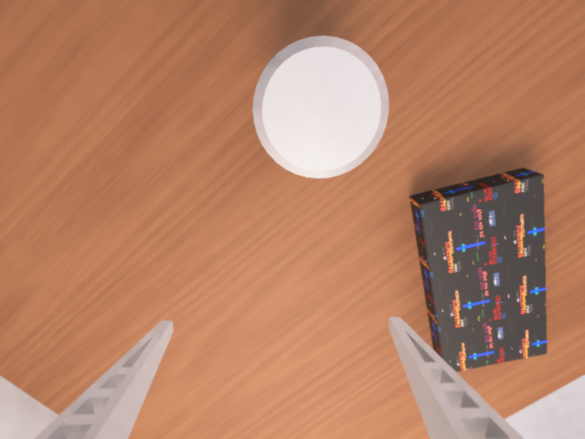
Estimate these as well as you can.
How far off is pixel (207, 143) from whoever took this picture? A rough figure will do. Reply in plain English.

27 cm, roughly.

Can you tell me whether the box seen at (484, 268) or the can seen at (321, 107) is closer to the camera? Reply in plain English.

The can is in front.

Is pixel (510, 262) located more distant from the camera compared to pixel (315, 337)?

No.

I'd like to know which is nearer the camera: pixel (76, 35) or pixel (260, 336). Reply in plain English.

Pixel (76, 35) is in front.

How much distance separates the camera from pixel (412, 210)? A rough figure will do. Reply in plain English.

28 cm or so.

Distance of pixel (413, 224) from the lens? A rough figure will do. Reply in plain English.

About 29 cm.

